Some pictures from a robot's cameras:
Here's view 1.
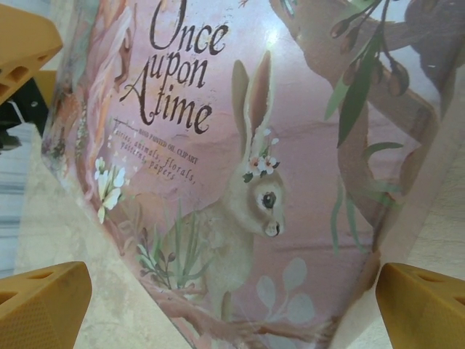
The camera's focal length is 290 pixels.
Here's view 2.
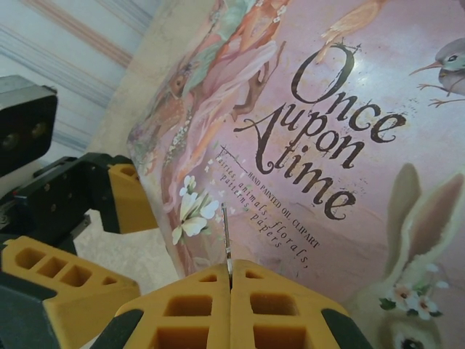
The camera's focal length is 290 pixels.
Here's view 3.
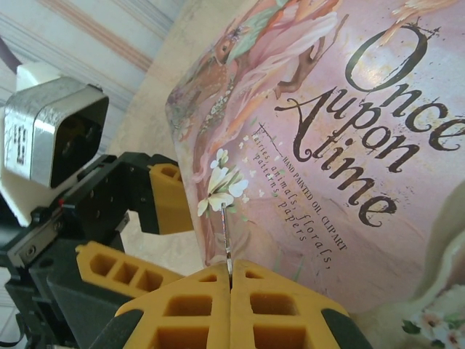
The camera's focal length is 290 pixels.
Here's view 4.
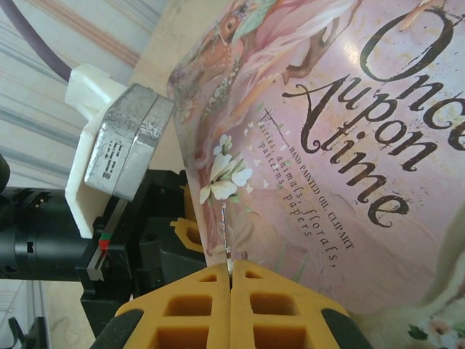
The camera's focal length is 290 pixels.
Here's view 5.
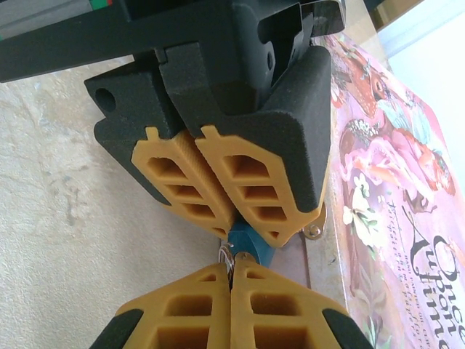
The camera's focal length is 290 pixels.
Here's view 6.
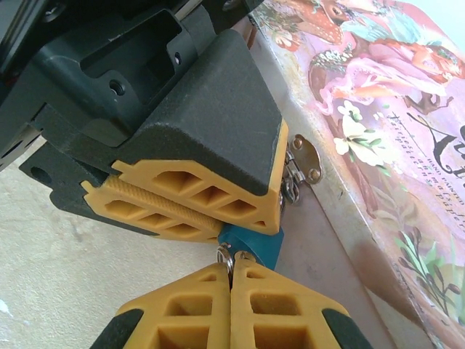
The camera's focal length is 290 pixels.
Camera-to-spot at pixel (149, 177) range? 71 mm
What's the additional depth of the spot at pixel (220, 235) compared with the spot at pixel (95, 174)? 25 mm
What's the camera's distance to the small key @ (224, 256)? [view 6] 94 mm
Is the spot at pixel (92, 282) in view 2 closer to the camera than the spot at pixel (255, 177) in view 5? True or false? False
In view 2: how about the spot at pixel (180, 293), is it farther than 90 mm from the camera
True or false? False
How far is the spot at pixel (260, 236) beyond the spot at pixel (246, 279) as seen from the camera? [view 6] 23 mm
